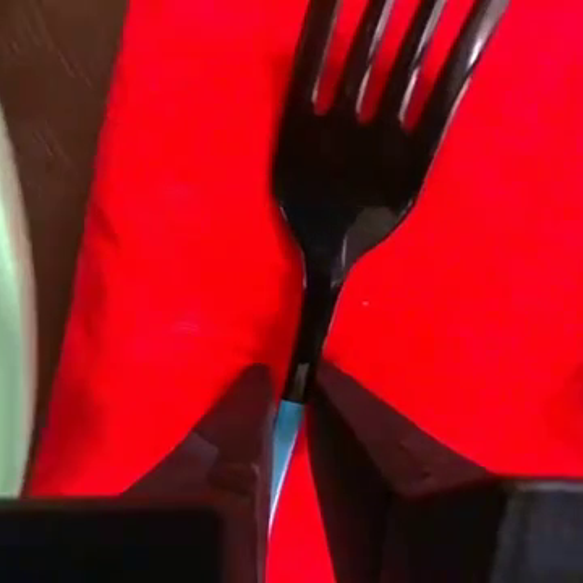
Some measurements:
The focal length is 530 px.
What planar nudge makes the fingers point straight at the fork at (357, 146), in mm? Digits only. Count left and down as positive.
[-8, -48]

